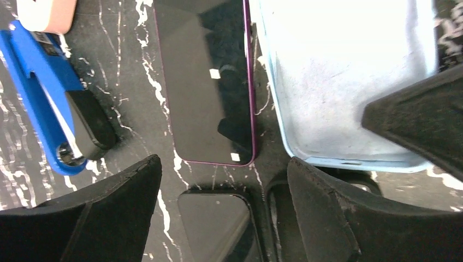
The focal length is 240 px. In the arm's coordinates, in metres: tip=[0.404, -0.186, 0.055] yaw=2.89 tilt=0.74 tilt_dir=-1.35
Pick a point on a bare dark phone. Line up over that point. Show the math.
Bare dark phone: pixel (217, 219)
Going straight down, the gripper lands at: (240, 147)
Offset right in the picture ≈ -0.019 m
Offset up in the picture ≈ -0.065 m
Picture right, in the arm's axes = (cos(yaw), sin(yaw)) = (cos(2.89), sin(2.89)) = (-0.969, 0.249)
Picture up, in the arm's axes = (-sin(yaw), cos(yaw)) = (-0.249, -0.969)
Move = offset right × picture right + offset up × picture up = -0.019 × (-0.969, 0.249) + (-0.065) × (-0.249, -0.969) = (0.035, 0.058) m
Target = tip + move = (0.404, -0.186) + (0.035, 0.058) = (0.439, -0.128) m
Length of the move = √(0.035² + 0.058²) = 0.068 m
Lined up before moving (within 0.02 m)? 0.068 ≥ 0.02, so no
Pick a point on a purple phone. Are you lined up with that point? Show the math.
Purple phone: pixel (203, 25)
Going straight down, the gripper lands at: (240, 147)
Offset right in the picture ≈ -0.030 m
Offset up in the picture ≈ 0.088 m
Picture right, in the arm's axes = (cos(yaw), sin(yaw)) = (cos(2.89), sin(2.89)) = (-0.969, 0.249)
Picture up, in the arm's axes = (-sin(yaw), cos(yaw)) = (-0.249, -0.969)
Move = offset right × picture right + offset up × picture up = -0.030 × (-0.969, 0.249) + 0.088 × (-0.249, -0.969) = (0.007, -0.093) m
Target = tip + move = (0.404, -0.186) + (0.007, -0.093) = (0.411, -0.279) m
Length of the move = √(0.007² + (-0.093)²) = 0.093 m
Lined up (within 0.02 m)? 0.093 ≥ 0.02, so no
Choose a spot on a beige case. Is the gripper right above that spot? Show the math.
Beige case: pixel (45, 16)
Going straight down, the gripper lands at: (240, 147)
Offset right in the picture ≈ -0.172 m
Offset up in the picture ≈ 0.103 m
Picture right, in the arm's axes = (cos(yaw), sin(yaw)) = (cos(2.89), sin(2.89)) = (-0.969, 0.249)
Picture up, in the arm's axes = (-sin(yaw), cos(yaw)) = (-0.249, -0.969)
Move = offset right × picture right + offset up × picture up = -0.172 × (-0.969, 0.249) + 0.103 × (-0.249, -0.969) = (0.141, -0.143) m
Target = tip + move = (0.404, -0.186) + (0.141, -0.143) = (0.545, -0.329) m
Length of the move = √(0.141² + (-0.143)²) = 0.201 m
Lined up (within 0.02 m)? 0.201 ≥ 0.02, so no
